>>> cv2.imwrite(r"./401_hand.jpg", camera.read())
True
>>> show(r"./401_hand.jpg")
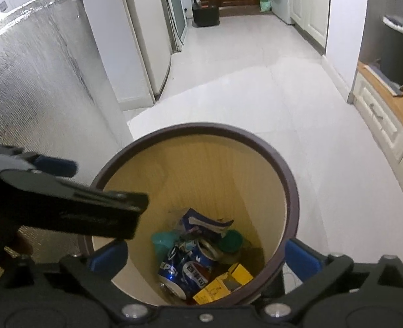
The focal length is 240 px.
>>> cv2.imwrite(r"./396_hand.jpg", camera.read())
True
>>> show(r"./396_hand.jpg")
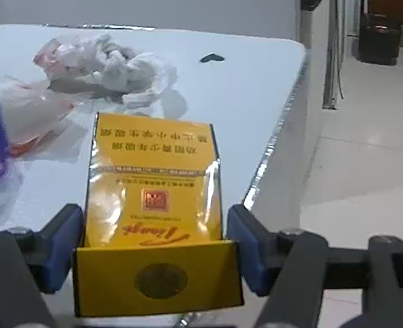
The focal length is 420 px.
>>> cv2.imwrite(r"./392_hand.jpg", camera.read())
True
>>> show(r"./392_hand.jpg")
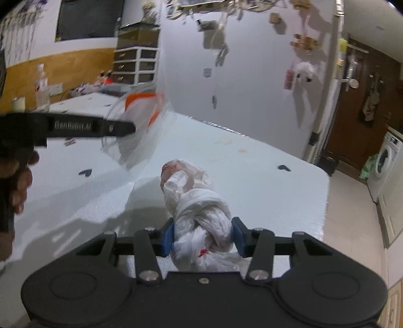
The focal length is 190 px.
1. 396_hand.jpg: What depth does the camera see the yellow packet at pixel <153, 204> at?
0.138 metres
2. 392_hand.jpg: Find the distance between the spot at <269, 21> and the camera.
0.676 metres
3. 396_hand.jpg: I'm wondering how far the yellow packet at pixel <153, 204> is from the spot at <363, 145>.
1.643 metres
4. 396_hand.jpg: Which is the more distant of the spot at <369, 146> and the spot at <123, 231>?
The spot at <369, 146>
